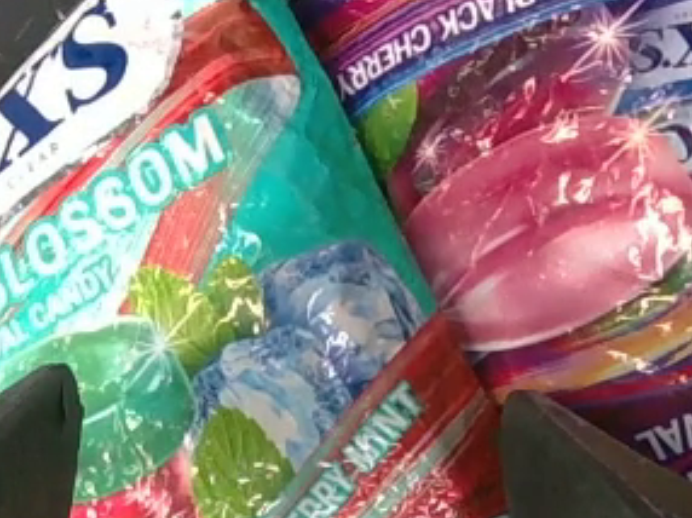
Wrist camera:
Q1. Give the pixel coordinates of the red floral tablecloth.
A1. Not found

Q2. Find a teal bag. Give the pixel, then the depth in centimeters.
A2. [211, 393], 16cm

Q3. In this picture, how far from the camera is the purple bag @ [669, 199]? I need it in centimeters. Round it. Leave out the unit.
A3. 14

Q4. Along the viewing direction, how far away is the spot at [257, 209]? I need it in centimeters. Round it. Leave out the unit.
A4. 15

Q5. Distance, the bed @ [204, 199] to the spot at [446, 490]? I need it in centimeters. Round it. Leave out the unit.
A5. Not in the image

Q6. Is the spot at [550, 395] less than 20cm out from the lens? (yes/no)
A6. Yes

